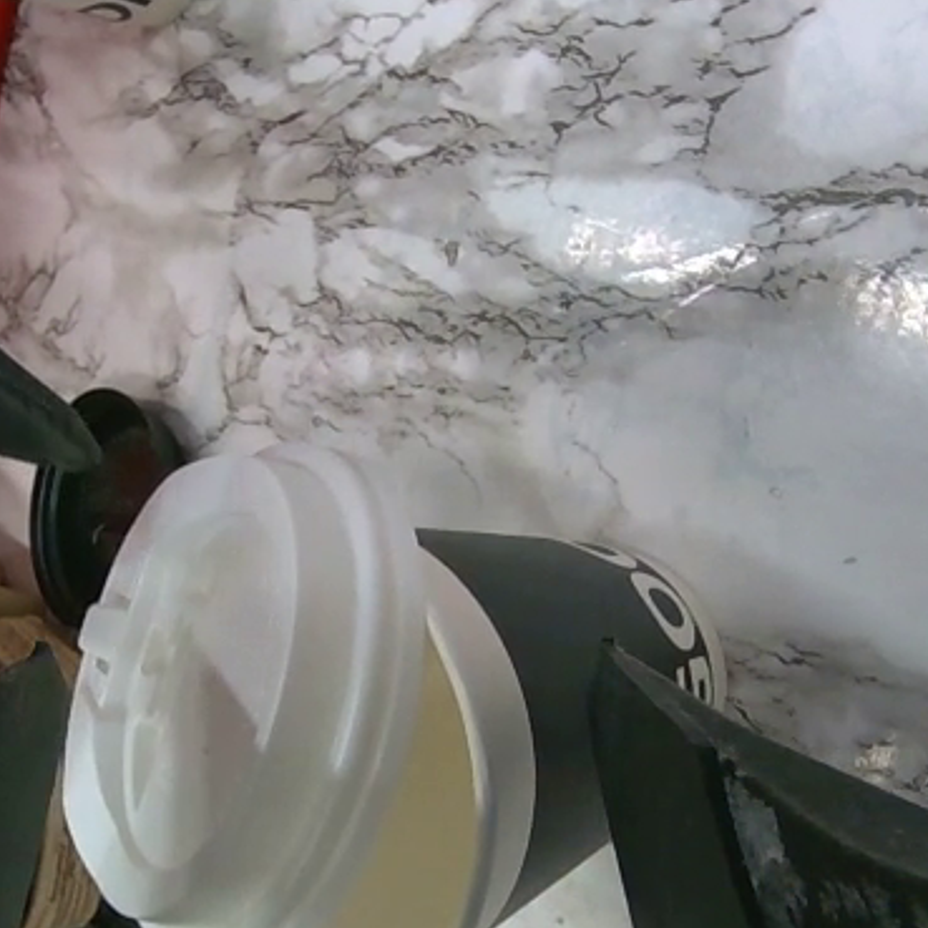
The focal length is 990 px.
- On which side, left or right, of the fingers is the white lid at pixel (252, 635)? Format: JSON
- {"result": "left"}
